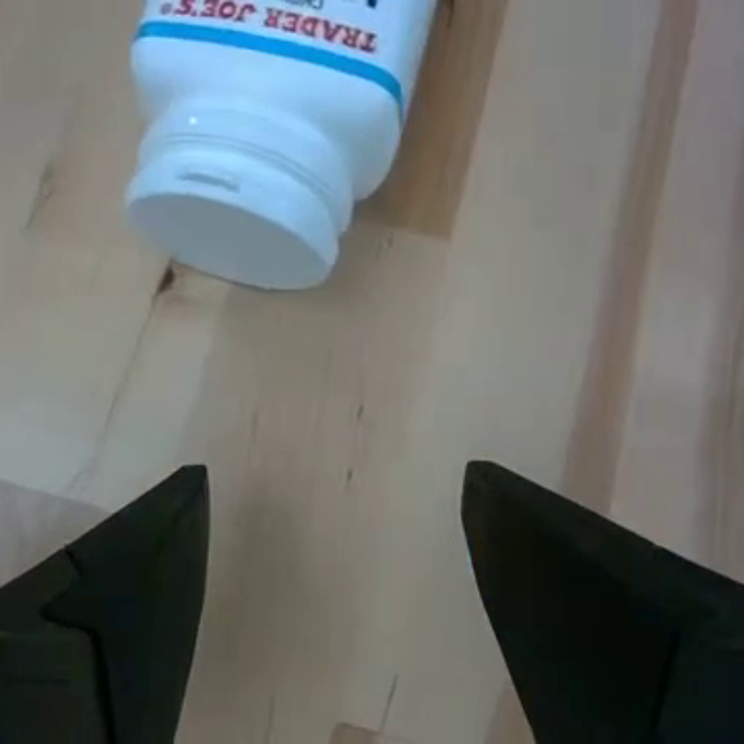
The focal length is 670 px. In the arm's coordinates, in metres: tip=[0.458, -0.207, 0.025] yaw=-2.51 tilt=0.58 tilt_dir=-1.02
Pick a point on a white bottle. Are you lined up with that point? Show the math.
White bottle: pixel (275, 79)
Where the gripper would land: (319, 503)
Error right in the image ≈ -0.010 m
Error up in the image ≈ 0.066 m
Image right, in the arm's axes = (cos(yaw), sin(yaw)) = (cos(-2.51), sin(-2.51)) = (-0.807, -0.590)
Image up, in the arm's axes = (-sin(yaw), cos(yaw)) = (0.590, -0.807)
Move = error right × image right + error up × image up = -0.010 × (-0.807, -0.590) + 0.066 × (0.590, -0.807) = (0.047, -0.047) m
Target = tip + move = (0.458, -0.207) + (0.047, -0.047) = (0.505, -0.254) m
Distance to move = √(0.047² + (-0.047)²) = 0.066 m
Lined up (within 0.02 m)? 0.066 ≥ 0.02, so no
